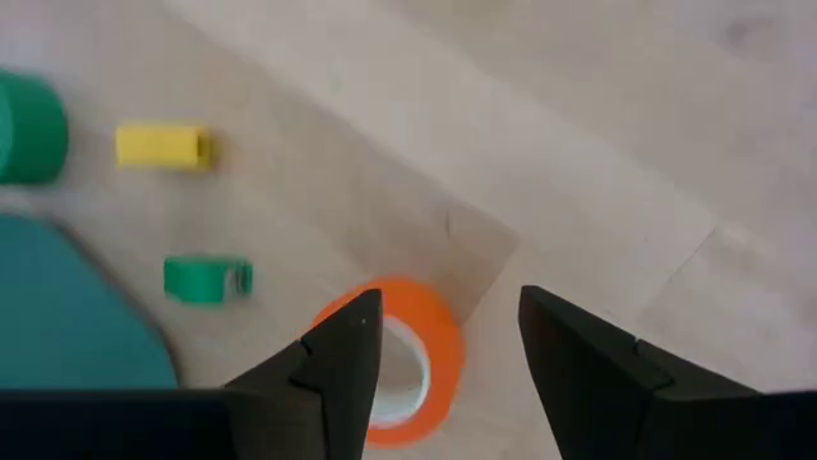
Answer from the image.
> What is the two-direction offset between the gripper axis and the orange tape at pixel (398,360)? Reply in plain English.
To line the gripper up with the orange tape at pixel (398,360) in its own frame, it should move 1.5 centimeters to the left and 5.9 centimeters down.
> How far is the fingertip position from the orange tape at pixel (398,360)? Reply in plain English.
The separation between the fingertips and the orange tape at pixel (398,360) measures 8.1 centimeters.
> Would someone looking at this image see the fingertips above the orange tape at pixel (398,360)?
Yes.
